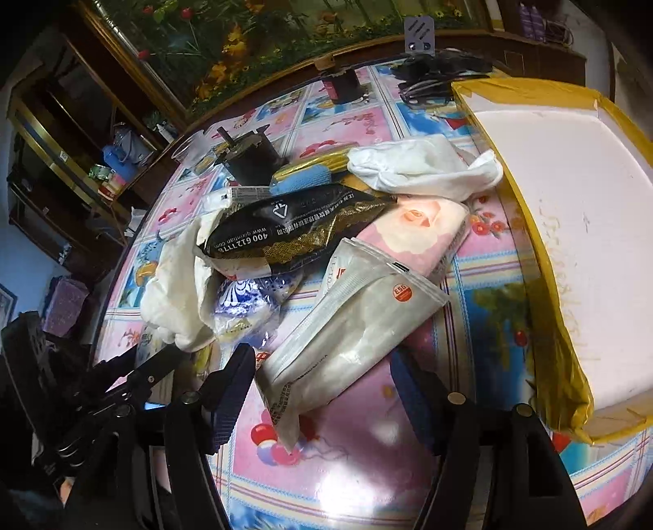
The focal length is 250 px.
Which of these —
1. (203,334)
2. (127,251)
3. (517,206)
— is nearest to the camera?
(517,206)

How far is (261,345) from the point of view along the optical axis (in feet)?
0.561

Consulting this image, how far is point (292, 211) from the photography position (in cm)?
15.3

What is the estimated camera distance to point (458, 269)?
0.141 metres

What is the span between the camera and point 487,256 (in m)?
0.136

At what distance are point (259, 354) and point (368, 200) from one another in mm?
127

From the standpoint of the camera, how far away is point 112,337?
0.935 ft

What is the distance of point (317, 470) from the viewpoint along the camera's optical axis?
0.115 meters

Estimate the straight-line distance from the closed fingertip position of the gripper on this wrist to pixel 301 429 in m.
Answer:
0.054

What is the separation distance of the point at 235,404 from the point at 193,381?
0.131m

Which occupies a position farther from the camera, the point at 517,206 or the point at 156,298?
the point at 156,298

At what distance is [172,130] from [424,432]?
1.805m

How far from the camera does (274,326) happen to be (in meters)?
0.173

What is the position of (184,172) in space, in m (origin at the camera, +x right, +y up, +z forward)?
(-0.310, 0.245, 0.463)

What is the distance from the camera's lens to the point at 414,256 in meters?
0.132

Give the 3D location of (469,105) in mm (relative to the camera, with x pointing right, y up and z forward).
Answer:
(168, 201, 195)

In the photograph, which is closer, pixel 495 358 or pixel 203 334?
pixel 495 358

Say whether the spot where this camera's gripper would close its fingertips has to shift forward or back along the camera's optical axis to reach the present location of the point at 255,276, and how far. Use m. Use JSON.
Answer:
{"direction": "forward", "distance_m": 0.021}

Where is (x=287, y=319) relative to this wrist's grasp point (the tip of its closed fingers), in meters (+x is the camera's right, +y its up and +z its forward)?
(-0.025, 0.010, 0.046)

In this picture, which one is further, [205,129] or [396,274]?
[205,129]

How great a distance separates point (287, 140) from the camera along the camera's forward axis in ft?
1.083

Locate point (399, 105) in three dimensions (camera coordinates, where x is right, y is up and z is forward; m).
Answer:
(0.106, 0.243, 0.270)

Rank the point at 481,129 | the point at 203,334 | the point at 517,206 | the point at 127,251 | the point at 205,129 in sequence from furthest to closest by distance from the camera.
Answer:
the point at 205,129
the point at 127,251
the point at 203,334
the point at 481,129
the point at 517,206

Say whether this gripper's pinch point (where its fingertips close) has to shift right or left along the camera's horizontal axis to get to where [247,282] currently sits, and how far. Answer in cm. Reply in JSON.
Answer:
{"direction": "left", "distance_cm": 5.2}

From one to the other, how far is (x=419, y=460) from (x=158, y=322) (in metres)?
0.198

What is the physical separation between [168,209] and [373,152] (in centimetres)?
41.3

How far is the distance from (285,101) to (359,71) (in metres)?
0.191
